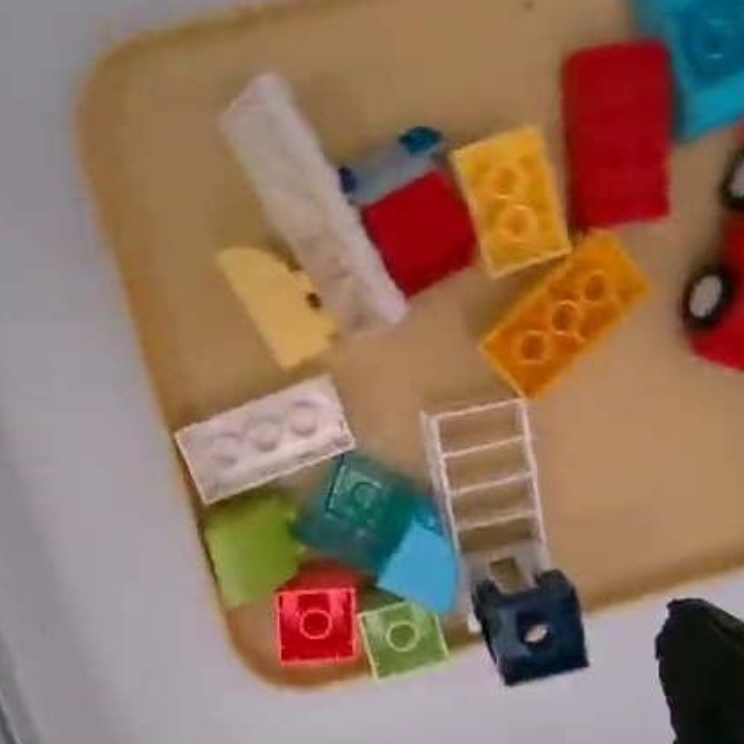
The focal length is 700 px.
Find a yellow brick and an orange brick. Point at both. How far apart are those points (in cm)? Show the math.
Yellow brick: at (509, 202), depth ≈ 25.4 cm
Orange brick: at (568, 312), depth ≈ 26.7 cm
Gap across the image ≈ 4.7 cm
Depth gap = 26.7 - 25.4 = 1.3 cm
Distance = sqrt(gap across the image^2 + depth gap^2) = sqrt(4.7^2 + 1.3^2) = 4.9 cm
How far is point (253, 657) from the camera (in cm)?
30.4
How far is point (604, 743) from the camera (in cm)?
33.0
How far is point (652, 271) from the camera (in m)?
0.29
